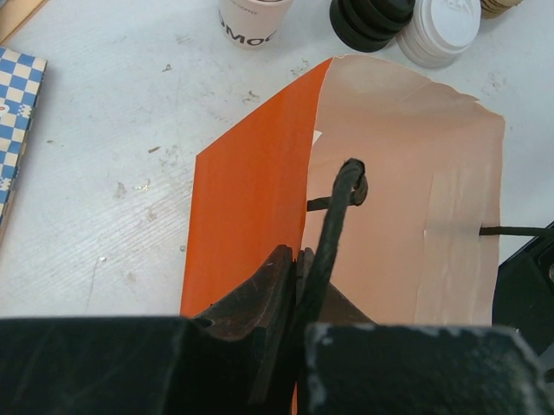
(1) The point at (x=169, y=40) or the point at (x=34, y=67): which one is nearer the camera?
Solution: the point at (x=34, y=67)
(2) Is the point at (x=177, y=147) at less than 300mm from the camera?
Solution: nope
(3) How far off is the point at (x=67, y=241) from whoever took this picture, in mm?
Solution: around 388mm
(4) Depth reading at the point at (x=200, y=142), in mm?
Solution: around 423mm
